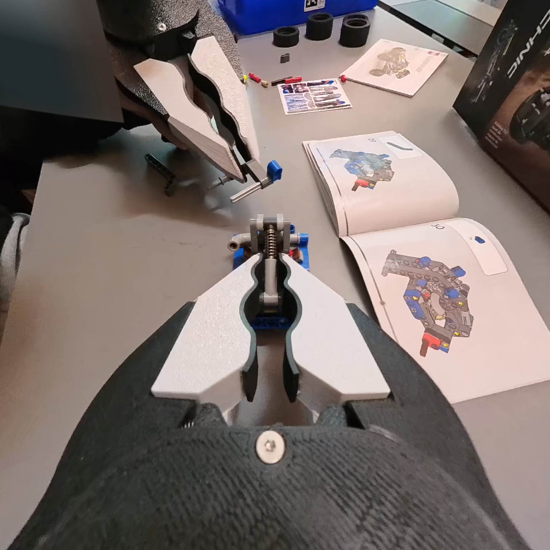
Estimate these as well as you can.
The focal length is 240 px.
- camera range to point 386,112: 30.2 cm.
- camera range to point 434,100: 31.1 cm.
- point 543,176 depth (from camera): 21.1 cm.
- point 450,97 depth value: 31.3 cm.
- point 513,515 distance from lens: 12.0 cm.
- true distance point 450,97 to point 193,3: 31.2 cm.
